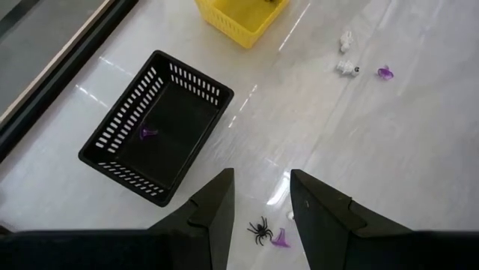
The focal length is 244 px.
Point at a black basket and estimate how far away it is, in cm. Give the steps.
Location: (120, 127)
Opposite edges: (120, 183), (190, 67)
Apparent size = sqrt((190 - 120)**2 + (183 - 67)**2) = 135 px
True size ~ 15.5 cm
Distance from the camera = focal length * true size / apparent size = 244 * 15.5 / 135 = 28.0 cm
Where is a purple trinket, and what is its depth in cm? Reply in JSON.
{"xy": [282, 239], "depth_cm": 30.7}
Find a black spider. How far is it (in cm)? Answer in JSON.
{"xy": [261, 228], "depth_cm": 30.8}
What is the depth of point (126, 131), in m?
0.307
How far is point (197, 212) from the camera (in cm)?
6.6
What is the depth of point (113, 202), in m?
0.303
